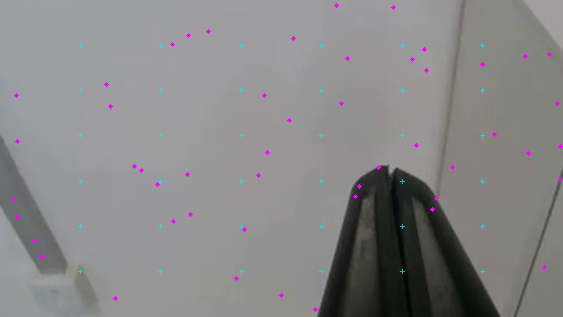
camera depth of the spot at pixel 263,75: 26 inches
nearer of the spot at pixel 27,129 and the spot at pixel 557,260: the spot at pixel 557,260
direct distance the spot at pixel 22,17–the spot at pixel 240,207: 13 inches
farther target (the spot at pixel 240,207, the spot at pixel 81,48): the spot at pixel 240,207
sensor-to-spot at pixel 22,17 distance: 25 inches
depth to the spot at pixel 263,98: 26 inches
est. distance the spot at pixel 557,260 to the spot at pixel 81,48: 21 inches
